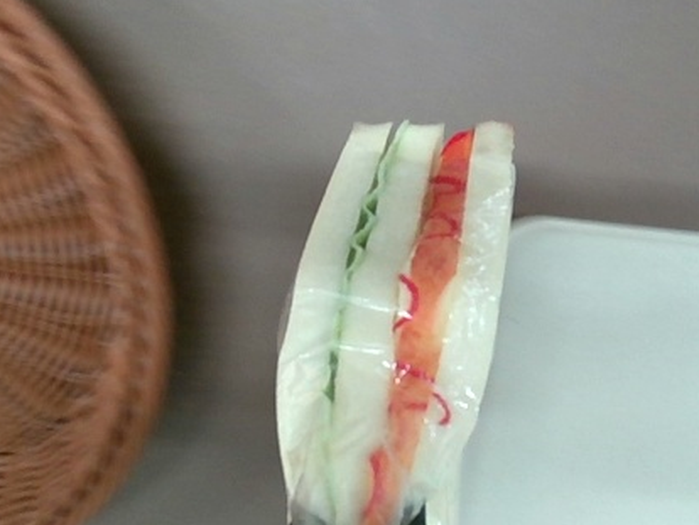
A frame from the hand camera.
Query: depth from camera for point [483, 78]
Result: around 11.1 inches
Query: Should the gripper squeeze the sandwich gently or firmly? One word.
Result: Gently
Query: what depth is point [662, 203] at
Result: around 11.2 inches
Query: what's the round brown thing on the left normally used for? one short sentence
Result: It's a basket, normally used for holding or serving items such as bread or fruit.
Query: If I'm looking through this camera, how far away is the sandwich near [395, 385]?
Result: around 5.6 inches
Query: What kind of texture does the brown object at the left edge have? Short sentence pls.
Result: It has a woven, wicker-like texture with a braided rim.
